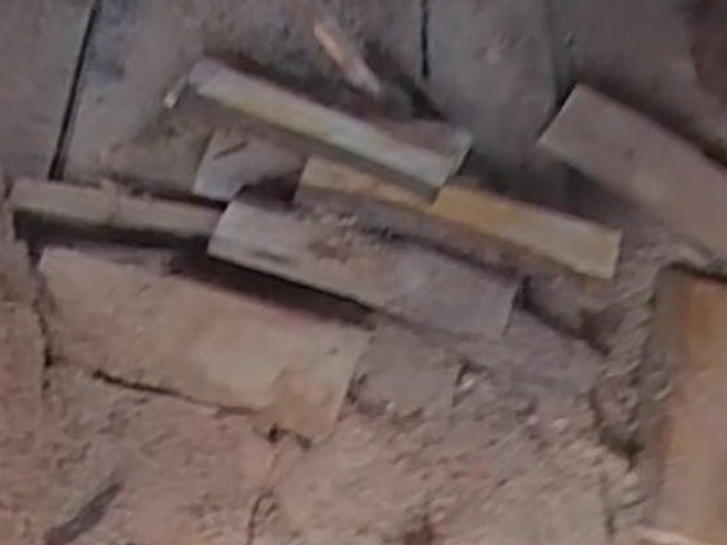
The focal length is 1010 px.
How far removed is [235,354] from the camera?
1.452 m

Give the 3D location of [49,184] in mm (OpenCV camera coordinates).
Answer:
(-516, -144, 1682)

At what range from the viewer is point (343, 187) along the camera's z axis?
1590 mm

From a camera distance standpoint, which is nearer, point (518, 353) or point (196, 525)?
point (196, 525)

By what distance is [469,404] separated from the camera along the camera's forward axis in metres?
1.462

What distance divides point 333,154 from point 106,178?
386mm

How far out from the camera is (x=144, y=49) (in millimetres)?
1845

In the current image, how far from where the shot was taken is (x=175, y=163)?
1781 mm

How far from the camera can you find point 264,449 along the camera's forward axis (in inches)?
54.49

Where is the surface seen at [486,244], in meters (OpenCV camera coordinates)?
(0.192, -0.044, 1.571)

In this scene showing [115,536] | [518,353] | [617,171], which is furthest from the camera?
[617,171]

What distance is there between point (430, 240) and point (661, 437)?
1.509ft

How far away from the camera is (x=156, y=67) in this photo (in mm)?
1822

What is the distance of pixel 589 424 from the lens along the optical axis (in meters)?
1.462

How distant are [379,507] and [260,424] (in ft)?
0.664

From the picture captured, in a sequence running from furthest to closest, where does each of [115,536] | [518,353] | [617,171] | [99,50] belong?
[99,50], [617,171], [518,353], [115,536]

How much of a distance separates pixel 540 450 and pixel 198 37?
967 mm

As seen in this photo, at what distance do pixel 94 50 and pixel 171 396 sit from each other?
2.534 ft

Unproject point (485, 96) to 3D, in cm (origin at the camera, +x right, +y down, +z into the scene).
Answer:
(23.6, -34.0, 195.7)

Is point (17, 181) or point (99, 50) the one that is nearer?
point (17, 181)

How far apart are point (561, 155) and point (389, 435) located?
0.606 m

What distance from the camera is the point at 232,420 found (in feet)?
4.631

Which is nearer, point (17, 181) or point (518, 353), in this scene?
point (518, 353)
